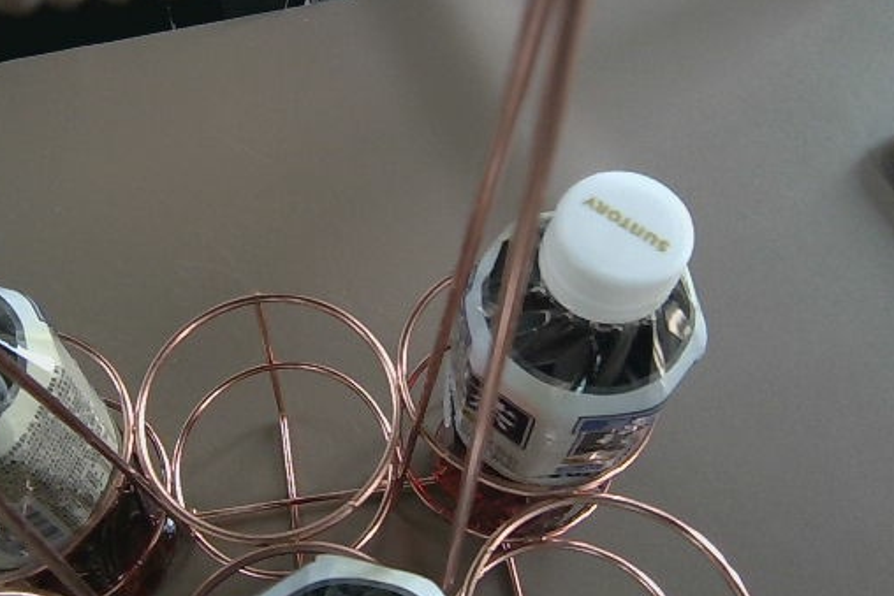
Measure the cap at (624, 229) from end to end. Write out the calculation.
Physical size ~ 3.4 cm
Edges: (582, 314), (650, 178)
Size in the image = sqrt((650 - 582)**2 + (314 - 178)**2) = 152 px
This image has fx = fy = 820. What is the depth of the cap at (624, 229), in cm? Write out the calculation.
Depth = focal length * physical size / size in the image = 820 * 3.4 / 152 = 18.3 cm
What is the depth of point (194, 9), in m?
0.579
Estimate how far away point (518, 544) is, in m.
0.302
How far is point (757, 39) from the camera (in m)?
0.508
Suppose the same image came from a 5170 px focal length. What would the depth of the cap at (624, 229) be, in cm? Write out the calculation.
Depth = focal length * physical size / size in the image = 5170 * 3.4 / 152 = 115.6 cm
